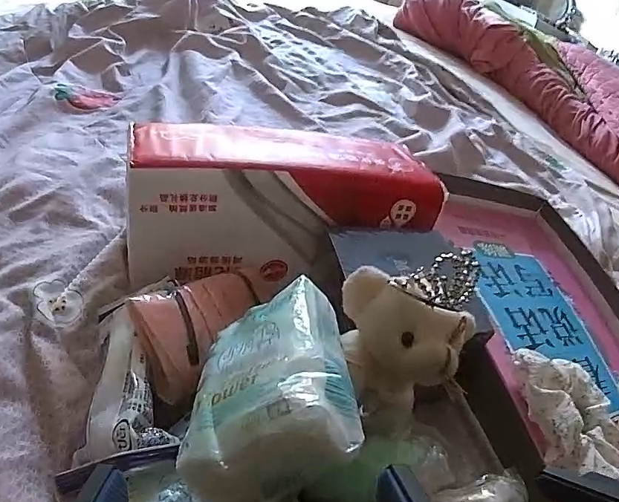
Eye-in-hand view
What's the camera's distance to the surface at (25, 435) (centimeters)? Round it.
16

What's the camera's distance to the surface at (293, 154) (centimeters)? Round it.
25

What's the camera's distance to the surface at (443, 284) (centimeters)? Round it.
16

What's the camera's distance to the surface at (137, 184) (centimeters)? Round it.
21

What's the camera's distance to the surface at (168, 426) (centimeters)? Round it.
16

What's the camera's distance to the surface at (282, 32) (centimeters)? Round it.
78

